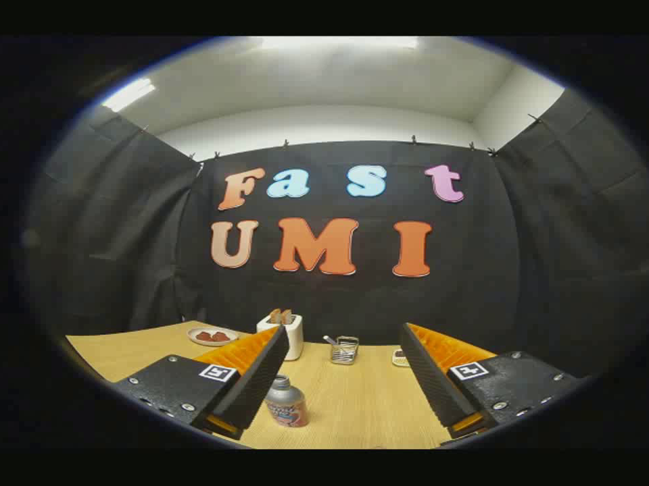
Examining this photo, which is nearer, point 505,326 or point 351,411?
point 351,411

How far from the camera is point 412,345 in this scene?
0.108 meters

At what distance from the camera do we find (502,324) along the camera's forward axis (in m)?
0.721

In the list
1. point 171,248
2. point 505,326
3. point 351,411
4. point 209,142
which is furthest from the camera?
point 209,142

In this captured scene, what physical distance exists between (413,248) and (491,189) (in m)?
0.570

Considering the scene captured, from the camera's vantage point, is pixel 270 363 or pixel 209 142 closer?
pixel 270 363

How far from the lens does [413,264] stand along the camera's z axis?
2.845 ft

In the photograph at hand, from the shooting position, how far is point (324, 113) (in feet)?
5.677

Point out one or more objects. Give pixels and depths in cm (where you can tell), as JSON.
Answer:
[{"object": "wire basket", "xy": [344, 349]}, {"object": "plate", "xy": [212, 335], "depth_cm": 74.9}, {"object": "white ceiling", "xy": [332, 81]}, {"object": "toaster", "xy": [295, 340], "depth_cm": 60.9}]

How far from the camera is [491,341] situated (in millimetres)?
720

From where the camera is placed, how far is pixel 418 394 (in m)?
0.393

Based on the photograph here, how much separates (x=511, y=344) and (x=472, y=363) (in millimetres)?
1156

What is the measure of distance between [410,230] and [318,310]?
1.826 feet

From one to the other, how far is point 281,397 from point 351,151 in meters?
1.115

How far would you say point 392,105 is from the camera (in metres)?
1.754

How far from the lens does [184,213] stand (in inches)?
42.14

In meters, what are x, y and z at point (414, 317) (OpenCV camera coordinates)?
(0.375, 0.358, 0.823)

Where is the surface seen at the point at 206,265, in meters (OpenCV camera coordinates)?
(-0.617, 0.128, 1.034)
